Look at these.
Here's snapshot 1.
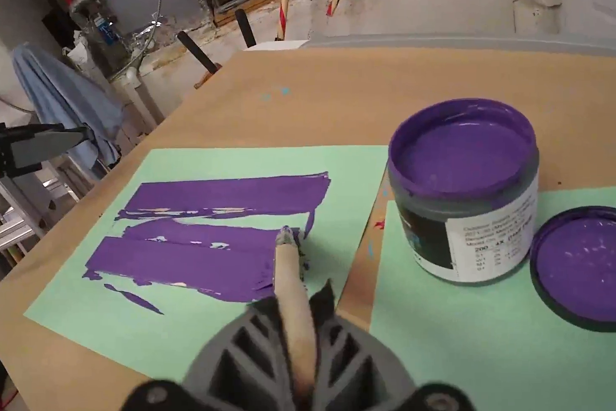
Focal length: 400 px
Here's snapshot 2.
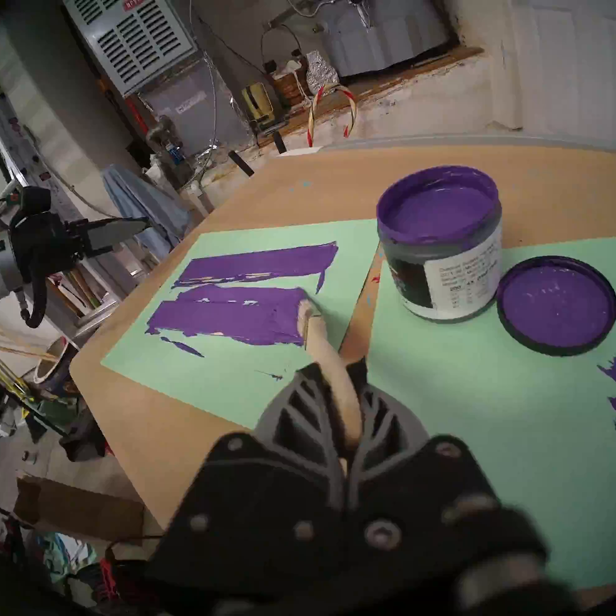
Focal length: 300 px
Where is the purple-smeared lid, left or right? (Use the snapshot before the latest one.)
Right.
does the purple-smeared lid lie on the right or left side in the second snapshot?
Right.
